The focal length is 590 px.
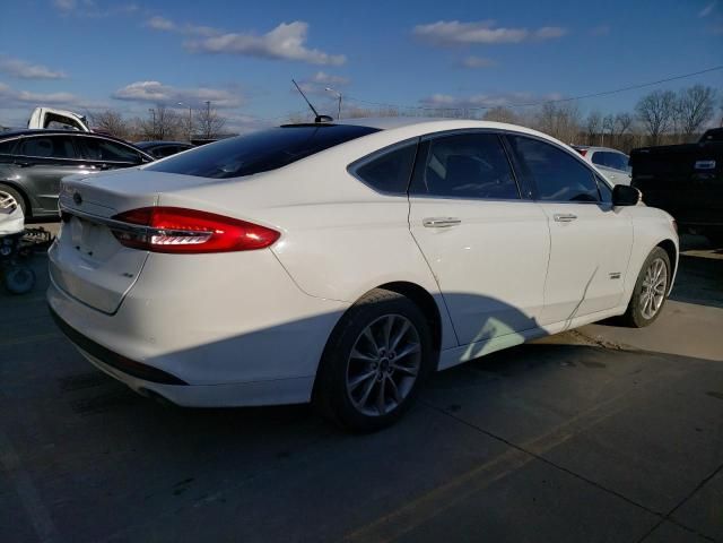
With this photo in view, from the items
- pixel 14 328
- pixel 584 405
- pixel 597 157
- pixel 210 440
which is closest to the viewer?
pixel 210 440

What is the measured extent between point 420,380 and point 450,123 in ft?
4.93

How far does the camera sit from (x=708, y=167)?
7254mm

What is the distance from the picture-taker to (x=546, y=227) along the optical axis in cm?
375

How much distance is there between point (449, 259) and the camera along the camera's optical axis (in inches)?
123

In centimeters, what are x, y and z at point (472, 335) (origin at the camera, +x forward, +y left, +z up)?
(340, -65, -37)

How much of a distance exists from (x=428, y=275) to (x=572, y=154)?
192 cm

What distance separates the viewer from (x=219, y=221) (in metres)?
2.41

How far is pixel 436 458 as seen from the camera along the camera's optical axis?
2836 millimetres

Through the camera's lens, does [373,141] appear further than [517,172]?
No

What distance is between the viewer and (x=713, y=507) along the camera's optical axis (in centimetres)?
253

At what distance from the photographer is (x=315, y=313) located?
2.61m

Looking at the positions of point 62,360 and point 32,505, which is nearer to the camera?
point 32,505

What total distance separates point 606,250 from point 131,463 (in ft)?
11.2

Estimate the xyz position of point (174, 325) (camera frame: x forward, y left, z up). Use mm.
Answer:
(2365, 754, -216)

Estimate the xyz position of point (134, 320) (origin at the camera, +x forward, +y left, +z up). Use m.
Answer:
(2.41, 0.93, -0.20)

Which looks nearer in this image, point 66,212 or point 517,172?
point 66,212

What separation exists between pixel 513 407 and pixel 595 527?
1095 millimetres

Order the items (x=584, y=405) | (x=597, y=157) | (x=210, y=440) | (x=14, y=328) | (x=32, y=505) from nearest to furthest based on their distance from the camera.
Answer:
1. (x=32, y=505)
2. (x=210, y=440)
3. (x=584, y=405)
4. (x=14, y=328)
5. (x=597, y=157)

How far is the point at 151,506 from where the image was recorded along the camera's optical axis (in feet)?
7.89

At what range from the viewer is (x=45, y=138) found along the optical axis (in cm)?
887

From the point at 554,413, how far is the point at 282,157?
6.87 ft

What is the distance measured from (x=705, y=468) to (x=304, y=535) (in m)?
1.97
